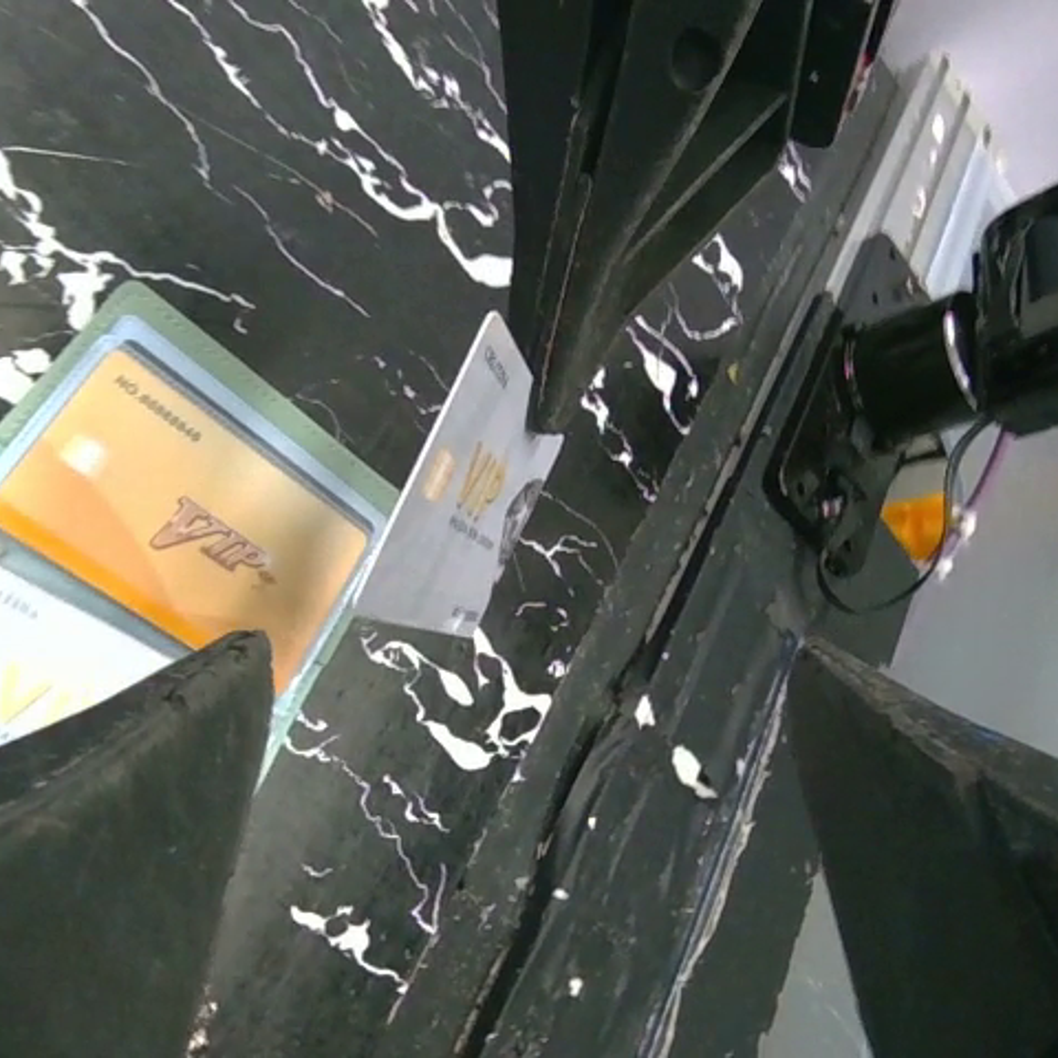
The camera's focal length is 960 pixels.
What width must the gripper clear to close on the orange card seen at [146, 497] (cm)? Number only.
5.5
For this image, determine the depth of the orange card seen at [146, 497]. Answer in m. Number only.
0.242
